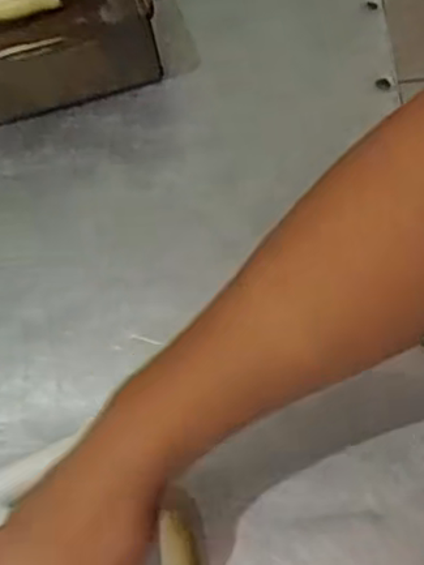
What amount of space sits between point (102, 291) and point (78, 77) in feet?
0.529

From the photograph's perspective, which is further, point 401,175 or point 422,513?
point 422,513

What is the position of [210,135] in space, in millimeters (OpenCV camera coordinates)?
(0, -101, 540)

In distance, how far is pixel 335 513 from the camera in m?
0.407

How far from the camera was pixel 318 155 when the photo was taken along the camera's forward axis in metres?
0.524

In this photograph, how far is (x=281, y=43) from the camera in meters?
0.577

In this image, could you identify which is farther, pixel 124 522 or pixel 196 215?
pixel 196 215

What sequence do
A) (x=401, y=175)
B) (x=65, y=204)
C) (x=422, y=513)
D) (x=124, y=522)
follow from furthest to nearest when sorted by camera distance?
(x=65, y=204) → (x=422, y=513) → (x=124, y=522) → (x=401, y=175)

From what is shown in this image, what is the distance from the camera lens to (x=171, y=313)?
0.472 metres

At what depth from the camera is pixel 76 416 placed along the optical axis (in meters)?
0.448

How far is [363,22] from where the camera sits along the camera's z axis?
0.588m

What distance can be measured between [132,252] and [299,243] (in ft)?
0.665

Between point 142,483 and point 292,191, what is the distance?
0.802ft

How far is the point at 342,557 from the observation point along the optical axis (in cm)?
39.4

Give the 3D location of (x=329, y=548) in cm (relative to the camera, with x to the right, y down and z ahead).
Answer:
(6.0, 13.6, 39.7)

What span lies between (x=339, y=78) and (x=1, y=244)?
10.28 inches

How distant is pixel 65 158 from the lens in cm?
54.3

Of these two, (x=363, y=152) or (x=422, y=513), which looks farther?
(x=422, y=513)

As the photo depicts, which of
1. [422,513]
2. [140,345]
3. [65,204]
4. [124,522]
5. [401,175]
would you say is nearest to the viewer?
[401,175]

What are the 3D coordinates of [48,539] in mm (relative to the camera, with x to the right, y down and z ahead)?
(-68, 109, 335)

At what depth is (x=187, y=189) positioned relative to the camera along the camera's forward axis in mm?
519

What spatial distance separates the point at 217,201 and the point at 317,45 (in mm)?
156

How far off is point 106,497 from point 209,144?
0.279 metres
